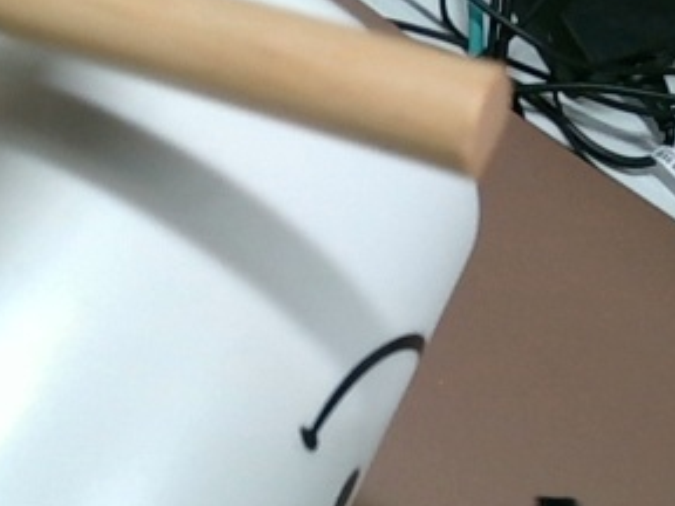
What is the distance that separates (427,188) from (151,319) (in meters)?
0.044

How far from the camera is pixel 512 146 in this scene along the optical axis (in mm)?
466

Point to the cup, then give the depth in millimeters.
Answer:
(97, 404), 102 millimeters

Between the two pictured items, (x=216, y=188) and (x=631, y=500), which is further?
(x=631, y=500)

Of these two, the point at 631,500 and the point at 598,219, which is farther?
the point at 598,219

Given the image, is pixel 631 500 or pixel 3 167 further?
pixel 631 500

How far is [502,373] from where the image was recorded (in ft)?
1.385

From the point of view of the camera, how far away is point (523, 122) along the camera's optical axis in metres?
0.472

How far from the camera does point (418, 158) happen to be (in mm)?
75

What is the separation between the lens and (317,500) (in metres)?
0.119

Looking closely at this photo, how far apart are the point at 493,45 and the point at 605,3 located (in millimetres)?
73

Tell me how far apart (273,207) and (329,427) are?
0.096 ft

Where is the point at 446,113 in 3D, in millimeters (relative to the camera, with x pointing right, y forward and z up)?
(9, 70, 11)

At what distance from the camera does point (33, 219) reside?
0.105 metres

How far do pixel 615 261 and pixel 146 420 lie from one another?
1.267 feet

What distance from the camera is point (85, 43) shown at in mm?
83

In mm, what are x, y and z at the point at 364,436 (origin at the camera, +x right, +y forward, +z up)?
(4, 125, -25)

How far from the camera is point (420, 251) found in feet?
0.423
